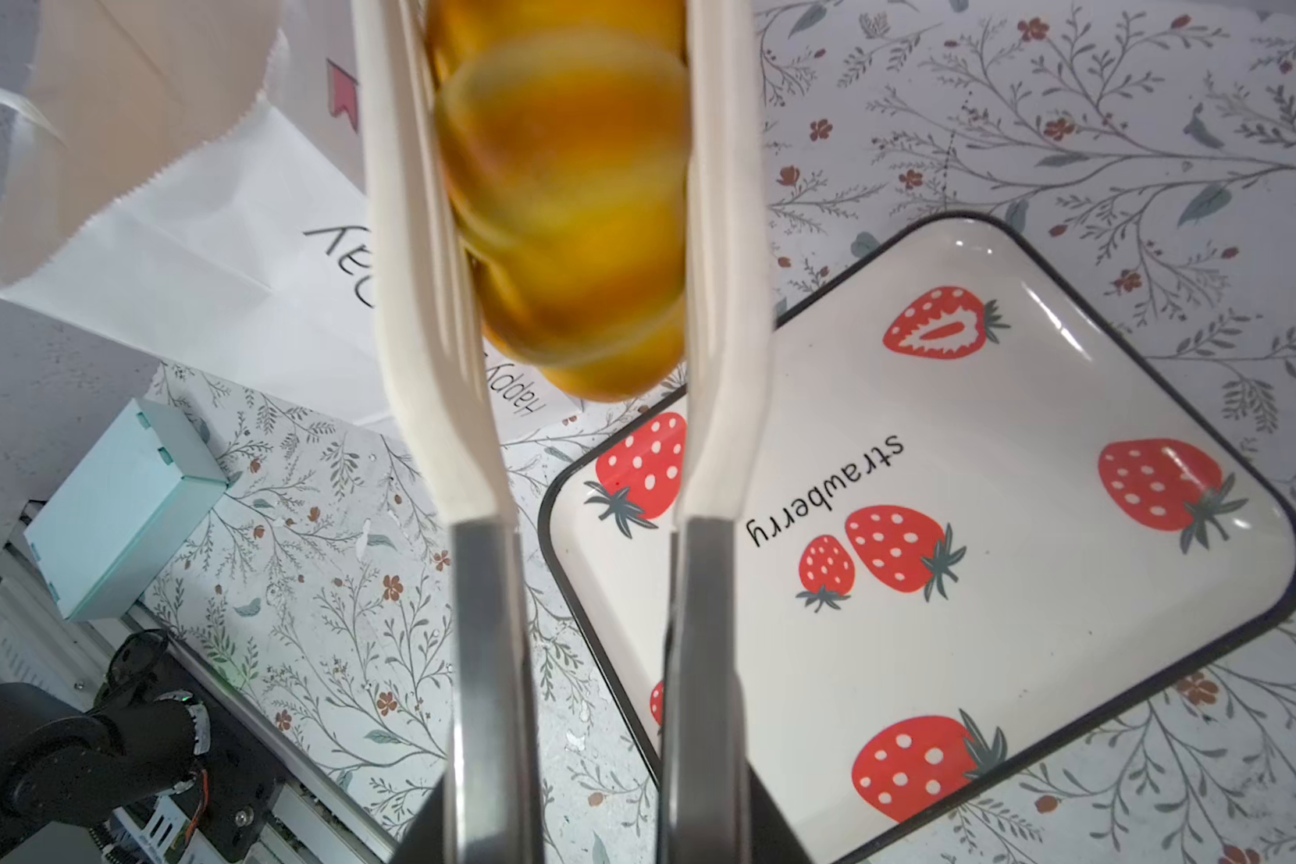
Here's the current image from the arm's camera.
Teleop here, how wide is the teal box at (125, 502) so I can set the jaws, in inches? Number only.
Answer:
4.5
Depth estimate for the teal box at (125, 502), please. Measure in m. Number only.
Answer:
0.440
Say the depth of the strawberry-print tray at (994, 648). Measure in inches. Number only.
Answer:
11.5
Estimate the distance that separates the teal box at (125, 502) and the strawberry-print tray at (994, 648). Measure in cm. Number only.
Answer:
64.2
